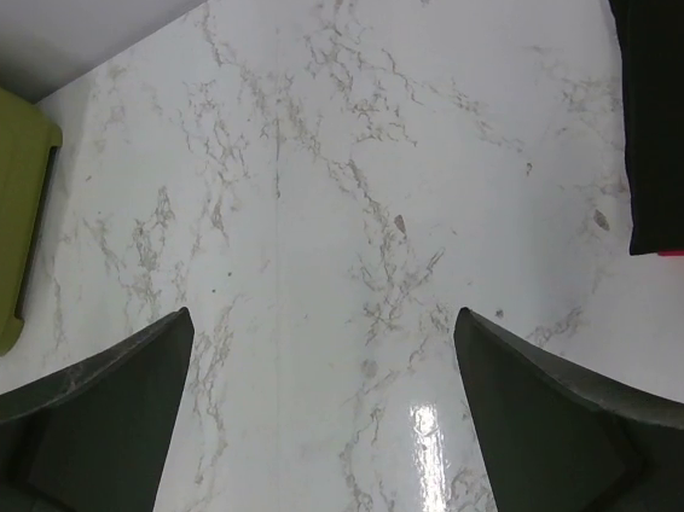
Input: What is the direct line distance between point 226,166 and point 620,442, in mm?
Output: 431 millimeters
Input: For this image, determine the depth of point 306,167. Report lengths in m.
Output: 0.404 meters
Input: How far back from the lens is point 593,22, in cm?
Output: 31.0 centimeters
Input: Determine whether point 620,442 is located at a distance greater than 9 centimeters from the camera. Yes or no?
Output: no
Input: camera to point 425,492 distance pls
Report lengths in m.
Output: 0.295 meters
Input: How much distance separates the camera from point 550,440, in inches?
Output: 3.5 inches
